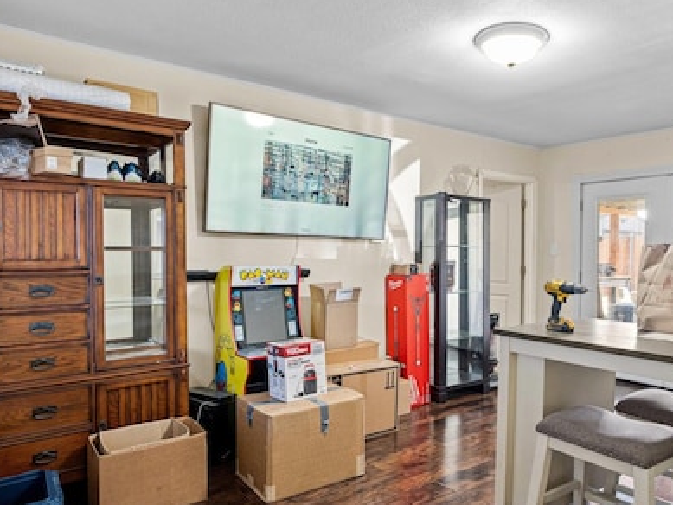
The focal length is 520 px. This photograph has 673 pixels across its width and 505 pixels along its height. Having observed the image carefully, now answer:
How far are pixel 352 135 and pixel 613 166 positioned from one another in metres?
2.67

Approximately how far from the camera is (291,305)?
3.60m

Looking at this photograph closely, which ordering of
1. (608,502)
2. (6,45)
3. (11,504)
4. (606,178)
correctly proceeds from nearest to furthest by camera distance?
(608,502), (11,504), (6,45), (606,178)

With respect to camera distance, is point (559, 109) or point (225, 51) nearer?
point (225, 51)

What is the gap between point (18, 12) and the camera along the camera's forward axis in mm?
2877

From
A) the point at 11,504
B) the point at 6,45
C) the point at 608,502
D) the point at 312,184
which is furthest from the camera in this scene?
the point at 312,184

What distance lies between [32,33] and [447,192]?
305cm

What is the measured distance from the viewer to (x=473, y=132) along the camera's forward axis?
4861mm

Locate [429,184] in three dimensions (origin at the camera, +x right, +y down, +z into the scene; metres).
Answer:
(0.86, -0.62, 4.63)

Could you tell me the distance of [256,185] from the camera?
3.72 metres

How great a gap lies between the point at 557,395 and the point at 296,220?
91.4 inches

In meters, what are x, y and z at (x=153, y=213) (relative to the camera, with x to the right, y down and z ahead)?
(-0.98, -0.21, 3.09)

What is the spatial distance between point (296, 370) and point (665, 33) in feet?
8.74

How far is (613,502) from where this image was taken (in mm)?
1954

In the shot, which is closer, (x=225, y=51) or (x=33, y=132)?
(x=33, y=132)

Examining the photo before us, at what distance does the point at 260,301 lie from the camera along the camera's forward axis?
353 centimetres

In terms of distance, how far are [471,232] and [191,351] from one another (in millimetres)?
2506

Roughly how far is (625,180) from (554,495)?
3.63m

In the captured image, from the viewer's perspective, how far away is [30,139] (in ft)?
9.11

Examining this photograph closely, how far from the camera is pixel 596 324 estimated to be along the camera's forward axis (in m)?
2.30

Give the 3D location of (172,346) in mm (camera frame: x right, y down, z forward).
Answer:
(-876, 521, 3039)

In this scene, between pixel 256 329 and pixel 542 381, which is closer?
pixel 542 381

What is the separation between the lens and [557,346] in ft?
6.41
